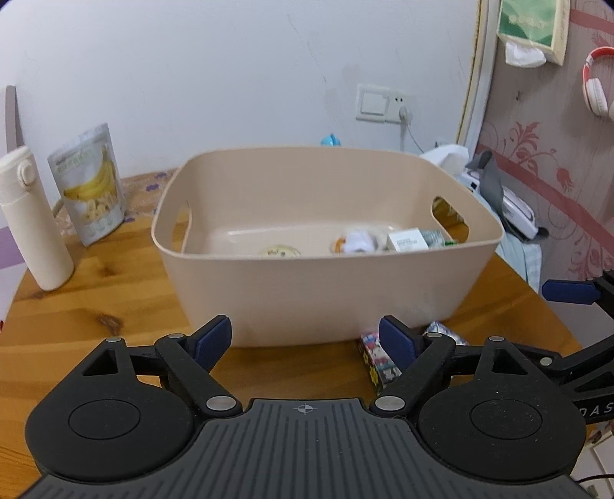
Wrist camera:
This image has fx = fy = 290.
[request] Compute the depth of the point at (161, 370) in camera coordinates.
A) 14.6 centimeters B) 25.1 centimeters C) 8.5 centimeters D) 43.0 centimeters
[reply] C
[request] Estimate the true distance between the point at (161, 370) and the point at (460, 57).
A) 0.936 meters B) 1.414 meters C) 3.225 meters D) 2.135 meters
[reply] A
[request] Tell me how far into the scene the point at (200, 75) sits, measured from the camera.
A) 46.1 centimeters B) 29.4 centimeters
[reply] A
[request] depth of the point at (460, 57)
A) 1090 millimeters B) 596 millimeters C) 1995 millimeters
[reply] B
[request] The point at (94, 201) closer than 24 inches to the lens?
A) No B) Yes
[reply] B
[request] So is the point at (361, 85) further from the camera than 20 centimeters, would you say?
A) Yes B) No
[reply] A
